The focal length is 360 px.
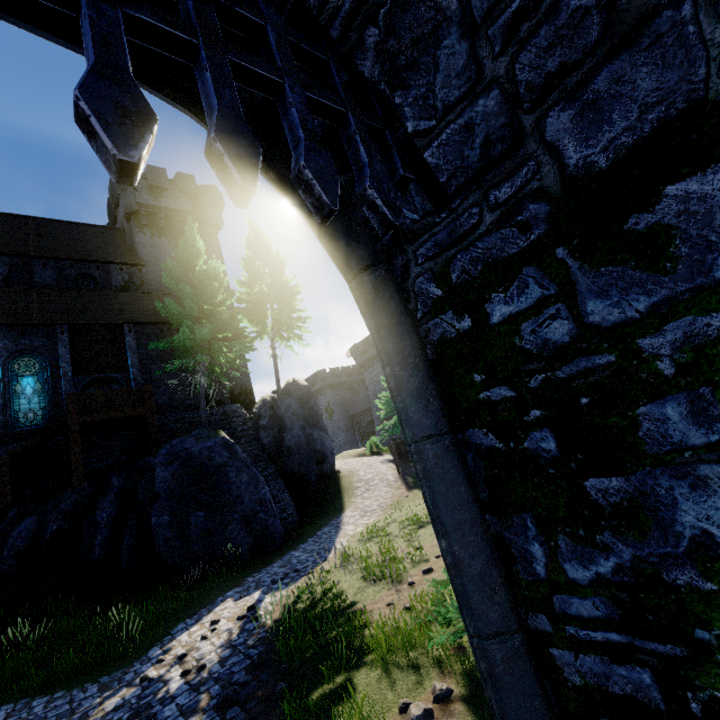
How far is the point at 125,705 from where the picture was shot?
6.74 metres

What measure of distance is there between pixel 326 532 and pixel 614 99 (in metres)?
18.1

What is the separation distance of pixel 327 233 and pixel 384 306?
788 millimetres

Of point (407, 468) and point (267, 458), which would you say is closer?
point (267, 458)

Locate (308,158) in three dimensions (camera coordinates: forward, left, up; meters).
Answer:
(2.08, 0.30, 1.16)

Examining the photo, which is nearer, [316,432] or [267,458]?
[267,458]

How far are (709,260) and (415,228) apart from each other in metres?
1.71

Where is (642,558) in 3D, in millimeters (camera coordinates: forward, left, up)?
(1893, -1487, -1044)

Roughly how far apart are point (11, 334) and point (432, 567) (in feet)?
72.9

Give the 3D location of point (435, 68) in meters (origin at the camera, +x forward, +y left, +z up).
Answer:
(2.22, -0.47, 1.80)

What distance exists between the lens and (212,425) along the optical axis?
21500 mm

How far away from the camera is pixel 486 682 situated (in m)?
2.43

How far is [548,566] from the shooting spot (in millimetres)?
2275

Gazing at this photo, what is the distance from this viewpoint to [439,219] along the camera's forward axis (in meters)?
2.61

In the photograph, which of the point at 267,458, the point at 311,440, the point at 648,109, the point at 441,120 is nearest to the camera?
the point at 648,109

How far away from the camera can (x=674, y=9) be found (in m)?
1.58

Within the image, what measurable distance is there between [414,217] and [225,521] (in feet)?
55.9

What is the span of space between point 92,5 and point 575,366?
2931mm

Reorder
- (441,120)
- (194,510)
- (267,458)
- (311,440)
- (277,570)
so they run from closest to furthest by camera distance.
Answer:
(441,120)
(277,570)
(194,510)
(267,458)
(311,440)

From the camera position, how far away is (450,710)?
4301 millimetres

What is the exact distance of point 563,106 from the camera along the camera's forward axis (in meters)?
1.94

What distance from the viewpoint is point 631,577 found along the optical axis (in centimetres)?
194
